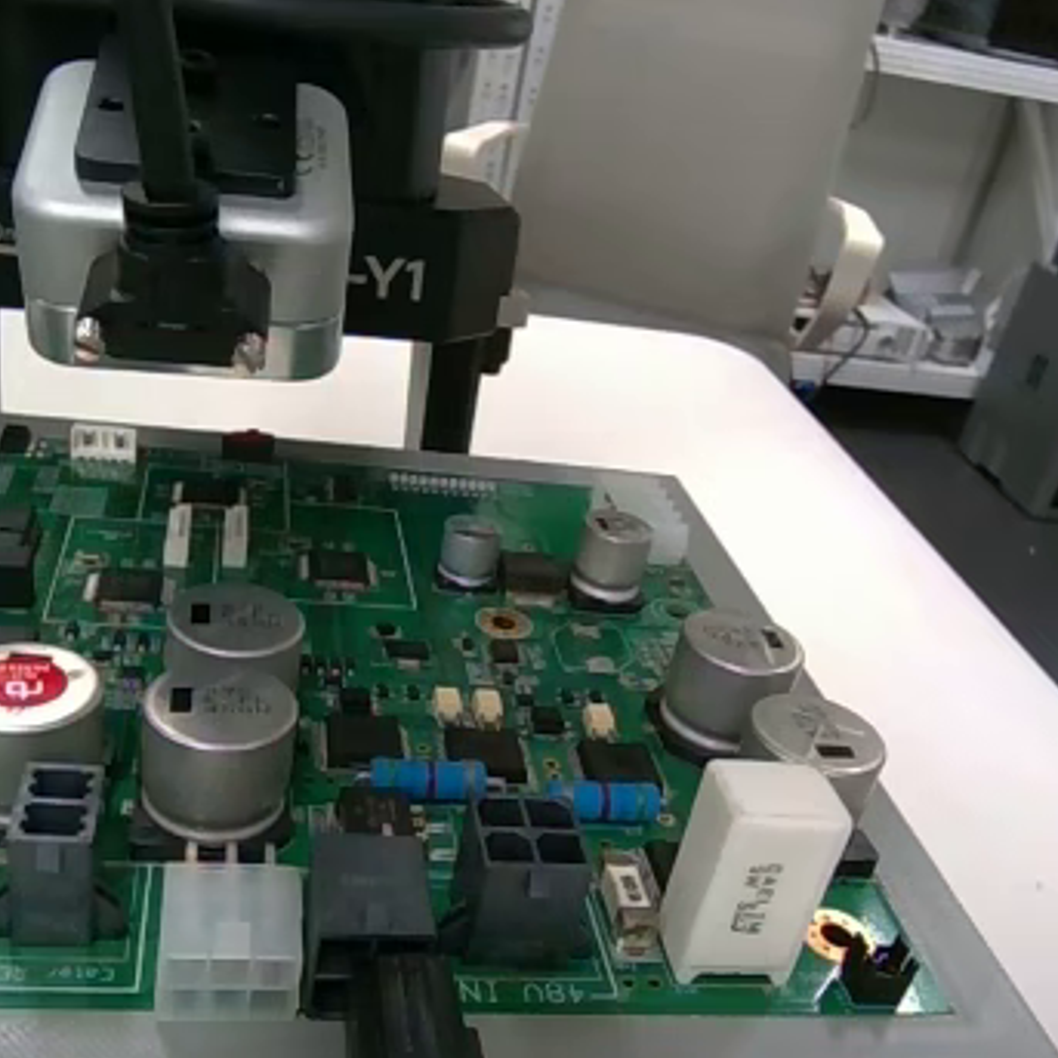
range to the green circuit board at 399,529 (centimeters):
22
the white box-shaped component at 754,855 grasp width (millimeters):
16
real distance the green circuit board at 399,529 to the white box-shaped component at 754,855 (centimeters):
11
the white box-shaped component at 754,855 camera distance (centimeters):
12
